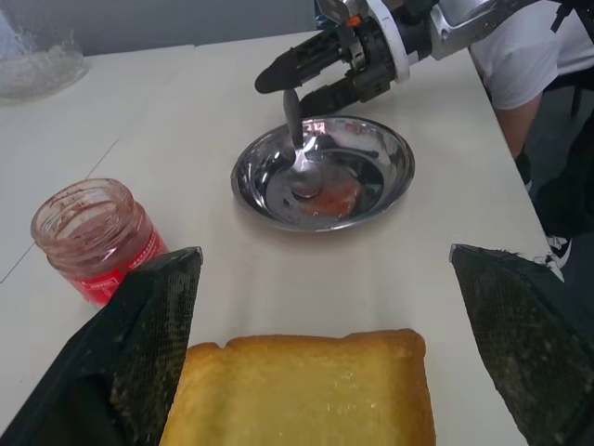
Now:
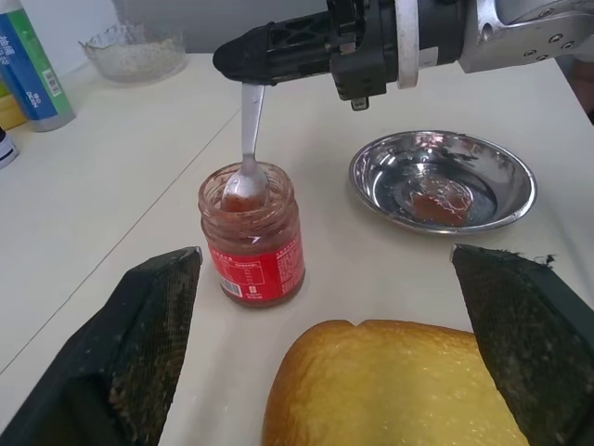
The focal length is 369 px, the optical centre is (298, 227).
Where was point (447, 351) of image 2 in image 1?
[306, 362]
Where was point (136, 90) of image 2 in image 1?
[34, 106]
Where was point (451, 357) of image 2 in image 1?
[309, 368]
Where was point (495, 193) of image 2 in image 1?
[380, 176]
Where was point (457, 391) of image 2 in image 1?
[311, 404]
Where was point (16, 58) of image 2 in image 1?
out of view
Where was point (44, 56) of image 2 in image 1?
out of view
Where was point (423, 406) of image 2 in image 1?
[277, 426]
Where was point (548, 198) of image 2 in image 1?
[432, 173]
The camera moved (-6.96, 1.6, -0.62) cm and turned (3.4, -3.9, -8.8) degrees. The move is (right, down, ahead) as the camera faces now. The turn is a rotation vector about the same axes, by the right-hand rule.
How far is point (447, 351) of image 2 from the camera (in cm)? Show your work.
In image 1: (306, 362)
Lens distortion: small
Corrected for the turn = (306, 362) rotated by (-3.4, 3.9, 8.8) degrees = (309, 389)
Disparity in x = 309 − 447 = -138 px
Pixels from centre = 309 − 298 = 11 px
Depth = (focal length × move right − pixels from centre × move ahead) / disparity = (369 × (-6.96) − 11 × (-0.62)) / (-138) = (-2568.24 − (-6.82)) / (-138) = -2561.42 / (-138) = 18.6 cm
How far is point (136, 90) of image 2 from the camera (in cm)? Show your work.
In image 1: (34, 106)
Lens distortion: too large to triangulate
Estimated depth ≈ 58.9 cm
